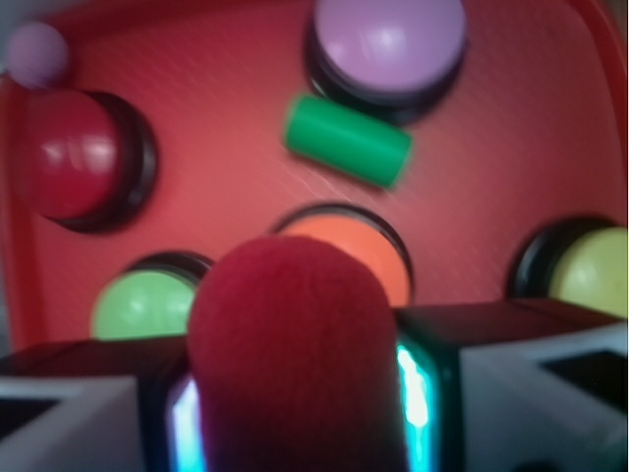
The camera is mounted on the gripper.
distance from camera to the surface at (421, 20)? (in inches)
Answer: Measured from the camera, the surface at (421, 20) is 5.5 in away.
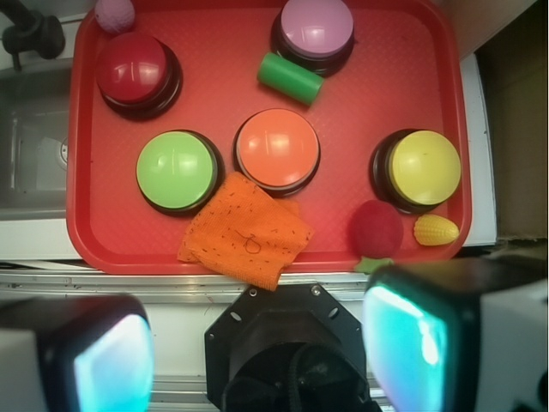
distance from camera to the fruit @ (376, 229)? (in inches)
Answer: Measured from the camera, the fruit @ (376, 229) is 9.9 in away.
